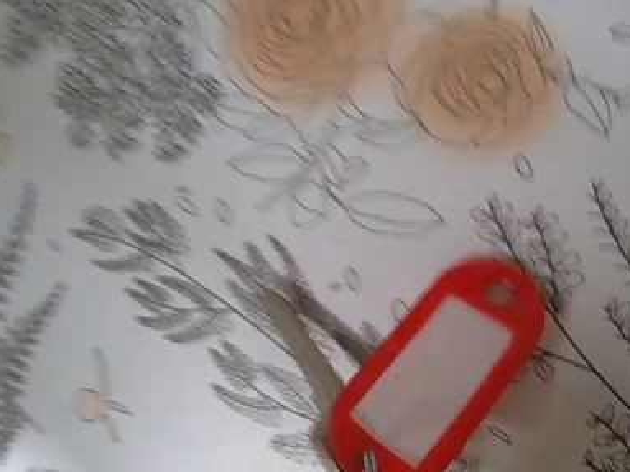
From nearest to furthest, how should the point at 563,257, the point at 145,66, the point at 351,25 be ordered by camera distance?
the point at 563,257 → the point at 351,25 → the point at 145,66

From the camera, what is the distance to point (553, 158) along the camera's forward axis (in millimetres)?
119

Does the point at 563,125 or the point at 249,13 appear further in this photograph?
the point at 249,13

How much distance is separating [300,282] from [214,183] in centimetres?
3.1

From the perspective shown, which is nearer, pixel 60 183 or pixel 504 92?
pixel 504 92

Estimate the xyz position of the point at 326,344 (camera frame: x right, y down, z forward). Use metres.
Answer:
(0.002, 0.023, 0.133)

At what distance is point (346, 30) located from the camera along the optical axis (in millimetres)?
140

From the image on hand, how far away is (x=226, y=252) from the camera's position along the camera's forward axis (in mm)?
145

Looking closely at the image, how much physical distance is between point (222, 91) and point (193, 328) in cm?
5.4

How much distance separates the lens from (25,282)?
0.17 metres

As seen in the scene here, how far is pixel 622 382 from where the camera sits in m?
0.11

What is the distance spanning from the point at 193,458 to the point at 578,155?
10.3 cm

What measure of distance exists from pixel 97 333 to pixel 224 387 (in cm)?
3.7

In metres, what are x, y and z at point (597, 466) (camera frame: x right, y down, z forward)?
(0.051, 0.041, 0.109)

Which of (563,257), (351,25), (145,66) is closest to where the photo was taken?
(563,257)

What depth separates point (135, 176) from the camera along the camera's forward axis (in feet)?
0.52

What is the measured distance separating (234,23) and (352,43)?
0.03m

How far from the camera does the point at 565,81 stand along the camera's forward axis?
12.0 cm

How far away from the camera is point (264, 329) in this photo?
13.9cm

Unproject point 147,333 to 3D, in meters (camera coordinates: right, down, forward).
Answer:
(-0.039, 0.023, 0.152)

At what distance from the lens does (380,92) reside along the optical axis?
135 millimetres

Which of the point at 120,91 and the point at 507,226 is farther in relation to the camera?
the point at 120,91

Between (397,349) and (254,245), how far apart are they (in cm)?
4.5
